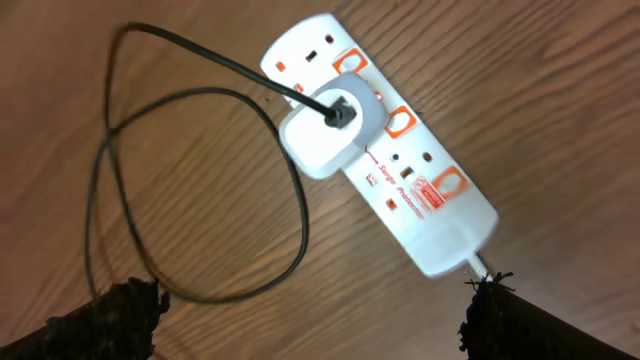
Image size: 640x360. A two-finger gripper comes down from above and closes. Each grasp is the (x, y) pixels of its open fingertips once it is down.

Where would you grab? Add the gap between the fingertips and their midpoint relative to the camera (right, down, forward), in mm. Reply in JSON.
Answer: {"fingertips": [[228, 87], [244, 45]], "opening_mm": 27, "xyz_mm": [-49, -68, 198]}

